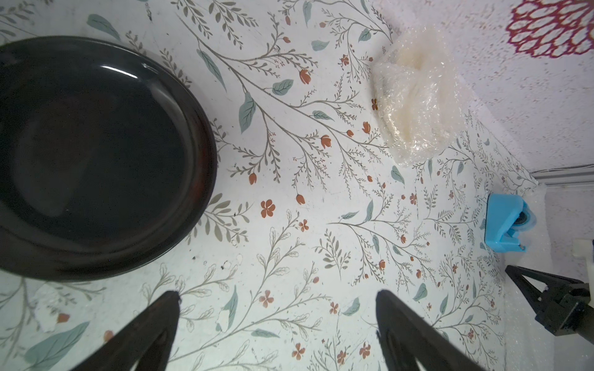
(1) For alignment with the black plate at pixel <108, 150>, how should the TCP move across and up or down in its own frame?
A. right: 5.0 inches; up: 1.6 inches B. left: 5.0 inches; down: 1.6 inches C. left: 5.0 inches; up: 1.6 inches D. right: 5.0 inches; down: 1.6 inches
Solution: C
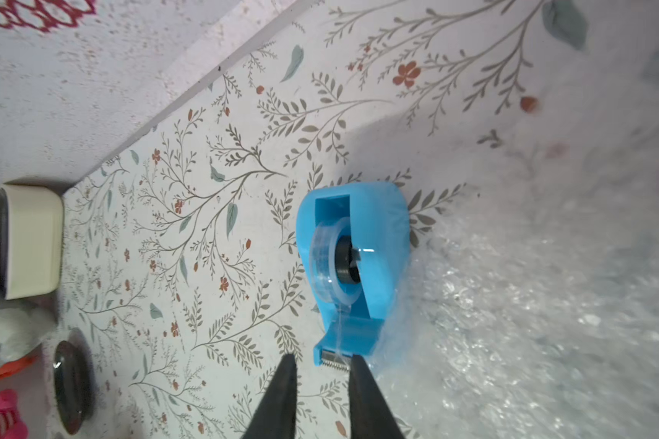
(2) For alignment with the blue tape dispenser at pixel <352, 233>, how should the TCP move across and up or down in its own frame?
A. right: 0.5 inches; down: 1.1 inches B. right: 0.5 inches; up: 1.1 inches
Solution: B
